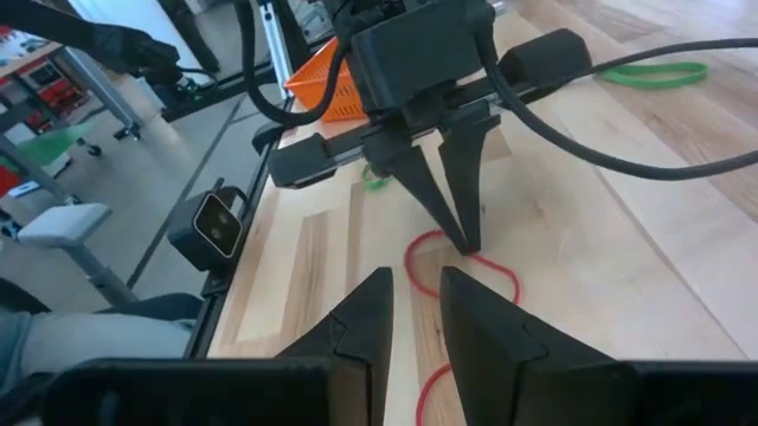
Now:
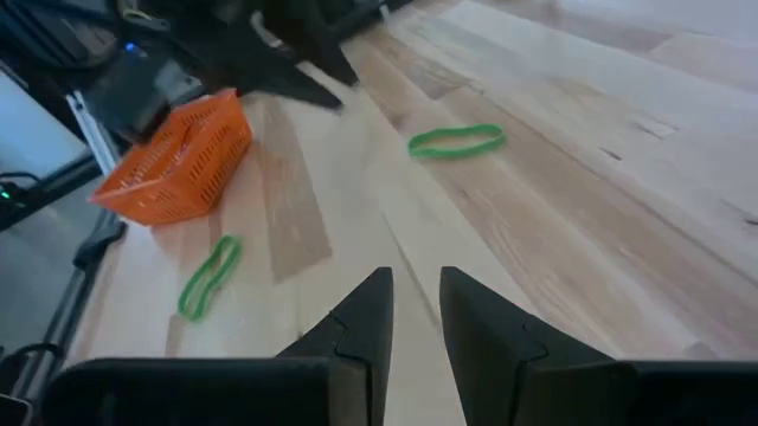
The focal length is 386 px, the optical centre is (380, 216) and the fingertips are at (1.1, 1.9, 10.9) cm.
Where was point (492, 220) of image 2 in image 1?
[690, 142]
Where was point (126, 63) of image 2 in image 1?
out of view
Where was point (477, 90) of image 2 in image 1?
[673, 36]
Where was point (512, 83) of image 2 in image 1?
[718, 30]
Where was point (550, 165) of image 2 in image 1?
out of view
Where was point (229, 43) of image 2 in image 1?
out of view
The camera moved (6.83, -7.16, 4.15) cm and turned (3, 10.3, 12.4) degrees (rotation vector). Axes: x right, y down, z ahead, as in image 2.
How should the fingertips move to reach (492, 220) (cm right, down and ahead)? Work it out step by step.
Same point in image 1: (690, 142)
Lens distortion: small
With the camera's turn undone = (690, 142) rotated by (-3, -10.3, -12.4) degrees = (570, 120)
Shift in y = 120 − 220 = -100 px
Pixels from centre = 120 − 216 = -96 px
Depth = (focal length × move down − pixels from centre × move ahead) / shift = (386 × (-7.16) − (-96) × 4.15) / (-100) = (-2763.76 − (-398.4)) / (-100) = -2365.36 / (-100) = 23.7 cm
Right of the camera = (x − centre x) × depth / focal length = (492 − 380) × 23.7 / 386 = 6.9 cm
Down from the camera = (y − centre y) × depth / focal length = (220 − 216) × 23.7 / 386 = 0.2 cm
From the fingertips = (right, down, depth) − fingertips = (6.9, 0.2, 23.7) − (1.1, 1.9, 10.9) = (5.8, -1.7, 12.8) cm
Would closing now pinch that exact spot? no
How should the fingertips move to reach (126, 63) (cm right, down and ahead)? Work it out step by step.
Same point in image 1: out of view, so can't triangulate
Estimated depth ≈ 17.5 cm
Right of the camera ≈ -11.7 cm
Down from the camera ≈ -7.0 cm
From the fingertips = (right, down, depth) − fingertips = (-11.7, -7.0, 17.5) − (1.1, 1.9, 10.9) = (-12.8, -8.9, 6.6) cm
Would closing now pinch that exact spot? no
